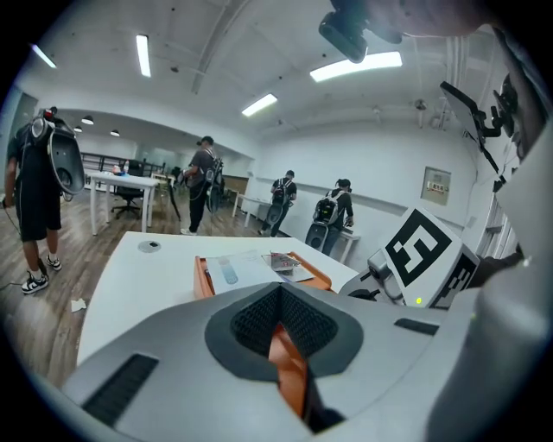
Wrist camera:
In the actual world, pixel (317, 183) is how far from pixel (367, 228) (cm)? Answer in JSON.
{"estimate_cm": 142}
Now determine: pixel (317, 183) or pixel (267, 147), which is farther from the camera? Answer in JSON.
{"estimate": "pixel (267, 147)"}
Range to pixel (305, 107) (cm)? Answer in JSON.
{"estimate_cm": 246}
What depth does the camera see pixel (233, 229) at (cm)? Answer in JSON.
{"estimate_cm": 286}
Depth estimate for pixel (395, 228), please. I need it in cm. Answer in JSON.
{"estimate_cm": 177}
